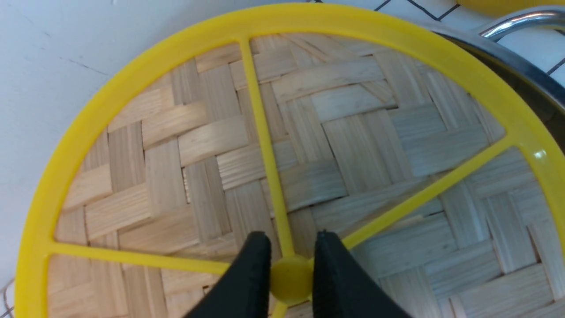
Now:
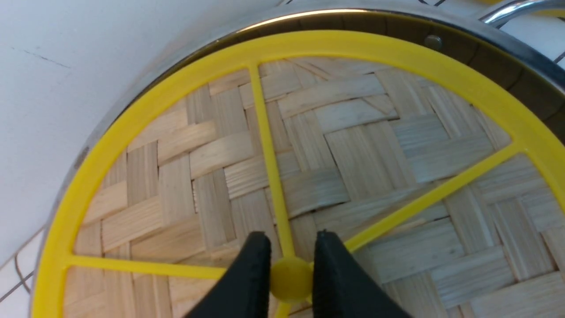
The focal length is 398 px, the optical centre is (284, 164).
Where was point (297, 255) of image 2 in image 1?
moved
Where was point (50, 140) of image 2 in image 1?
hidden
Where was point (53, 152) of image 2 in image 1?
hidden
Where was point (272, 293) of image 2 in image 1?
on the gripper
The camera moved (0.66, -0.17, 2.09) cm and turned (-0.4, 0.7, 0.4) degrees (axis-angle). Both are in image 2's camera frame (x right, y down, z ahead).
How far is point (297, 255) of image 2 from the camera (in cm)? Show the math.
In image 1: it moved, so can't triangulate
Depth by eye ≈ 13.1 cm
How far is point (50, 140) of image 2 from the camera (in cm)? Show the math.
In image 1: hidden, so can't triangulate
Depth by eye ≈ 25.3 cm
